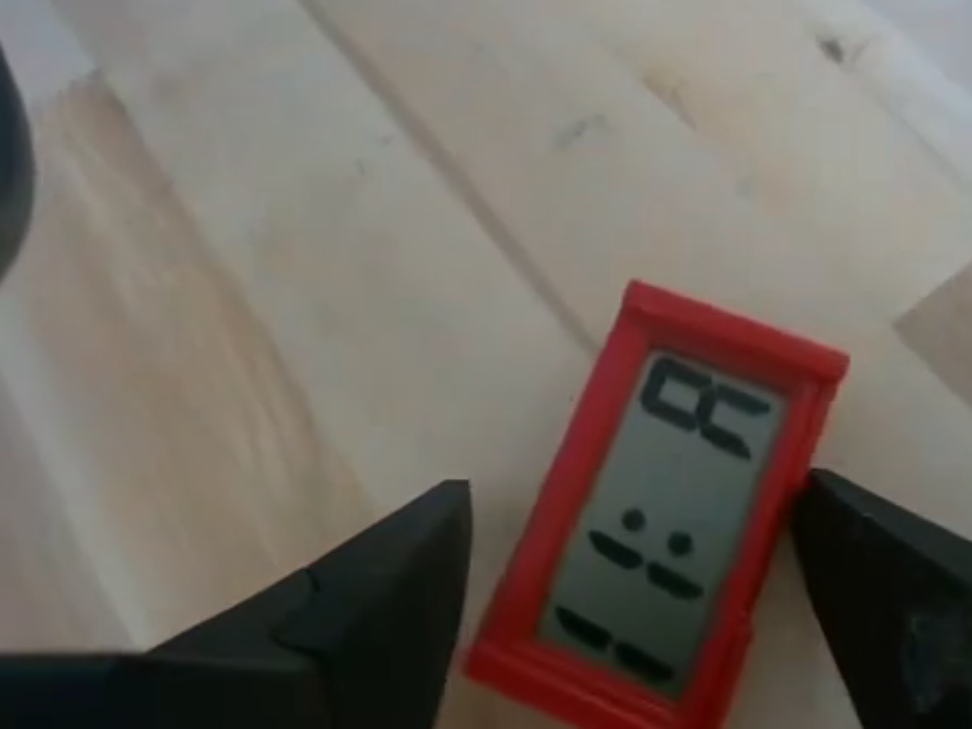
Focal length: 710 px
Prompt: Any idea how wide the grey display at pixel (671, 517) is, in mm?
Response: around 22 millimetres

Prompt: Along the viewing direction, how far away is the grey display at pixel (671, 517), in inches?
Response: around 4 inches

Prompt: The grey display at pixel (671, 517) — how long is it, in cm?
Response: around 4 centimetres

